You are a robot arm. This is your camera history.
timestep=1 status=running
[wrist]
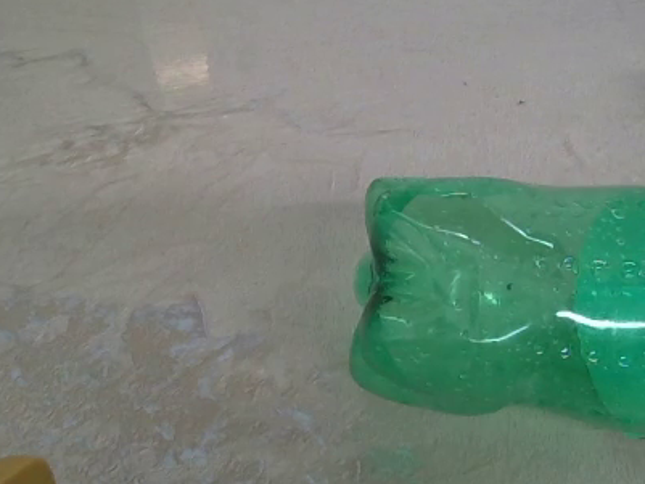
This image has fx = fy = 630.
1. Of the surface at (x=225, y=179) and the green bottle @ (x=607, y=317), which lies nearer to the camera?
the green bottle @ (x=607, y=317)
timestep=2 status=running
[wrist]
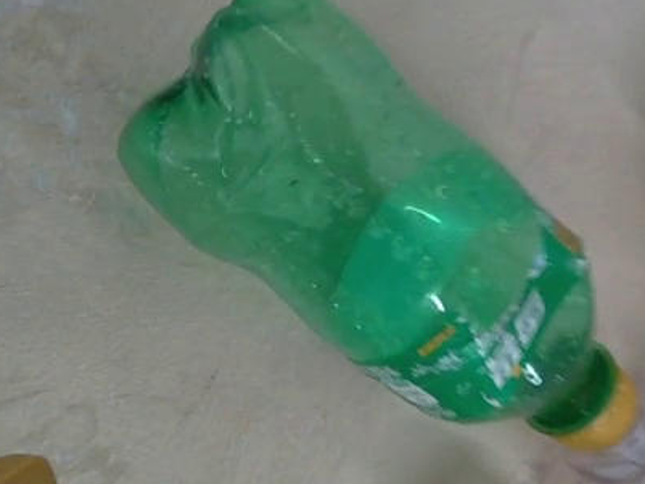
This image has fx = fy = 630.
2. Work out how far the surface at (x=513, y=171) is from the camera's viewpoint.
approximately 8.0 inches
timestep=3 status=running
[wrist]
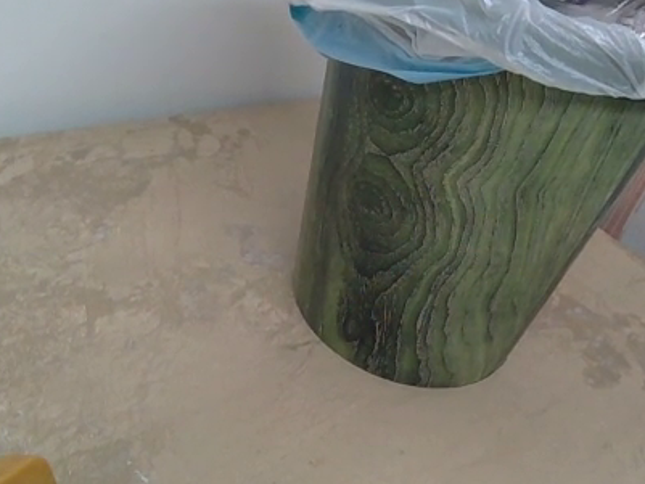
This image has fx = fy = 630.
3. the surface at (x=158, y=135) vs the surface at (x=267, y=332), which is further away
the surface at (x=158, y=135)
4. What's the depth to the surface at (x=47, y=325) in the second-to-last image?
approximately 6.3 inches
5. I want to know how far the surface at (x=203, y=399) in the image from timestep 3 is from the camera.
approximately 15.6 inches
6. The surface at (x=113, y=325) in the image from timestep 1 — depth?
approximately 7.8 inches
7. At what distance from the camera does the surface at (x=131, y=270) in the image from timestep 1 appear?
approximately 8.3 inches
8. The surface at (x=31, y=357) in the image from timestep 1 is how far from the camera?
approximately 7.6 inches
